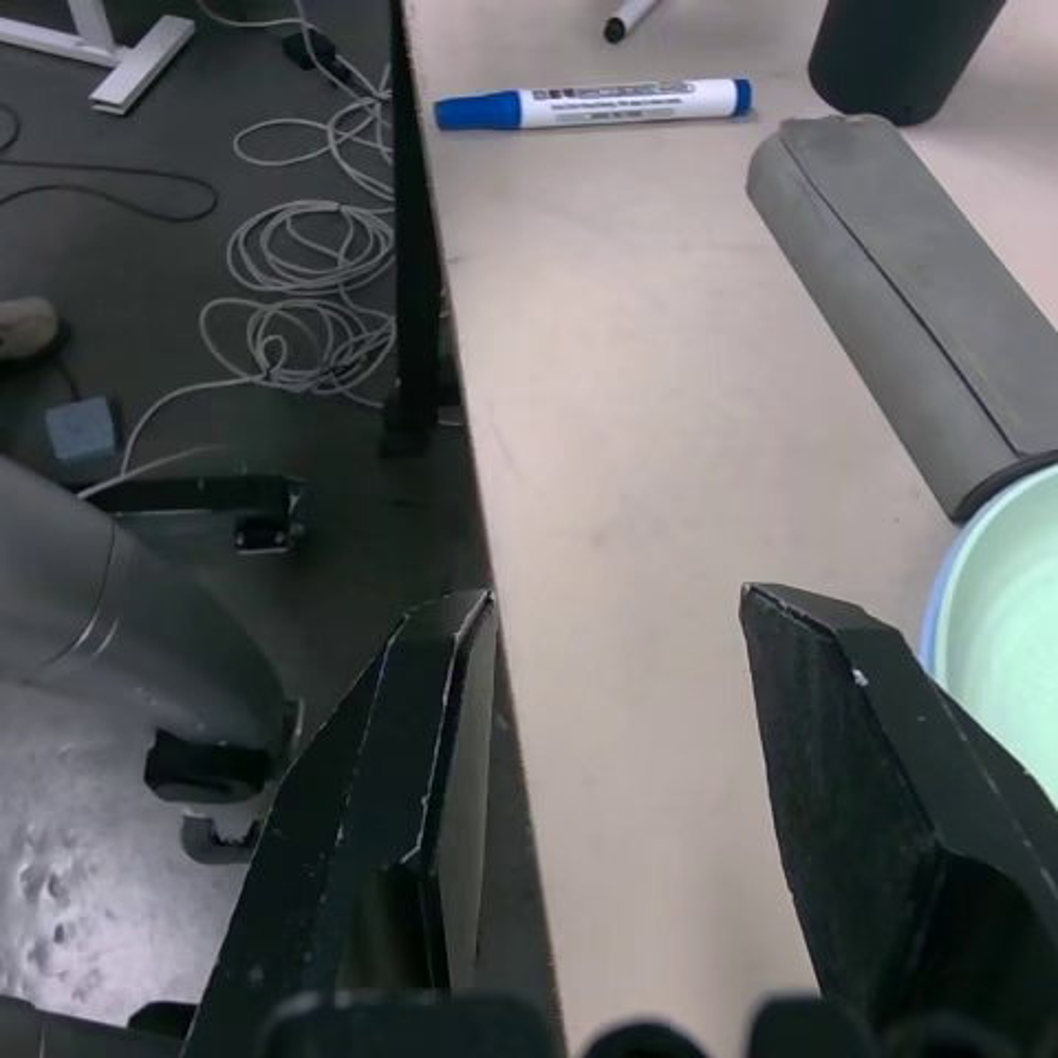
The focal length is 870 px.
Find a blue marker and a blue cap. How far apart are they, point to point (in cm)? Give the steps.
Blue marker: pixel (653, 100), depth ≈ 29.5 cm
Blue cap: pixel (463, 111), depth ≈ 28.3 cm
Difference across the image ≈ 6.5 cm
Depth difference = 29.5 - 28.3 = 1.2 cm
Total distance = √(difference across the image² + depth difference²) = √(6.5² + 1.2²) = 6.6 cm
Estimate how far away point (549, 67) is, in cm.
31.1
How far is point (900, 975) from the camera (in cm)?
6.5
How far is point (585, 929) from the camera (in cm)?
16.6
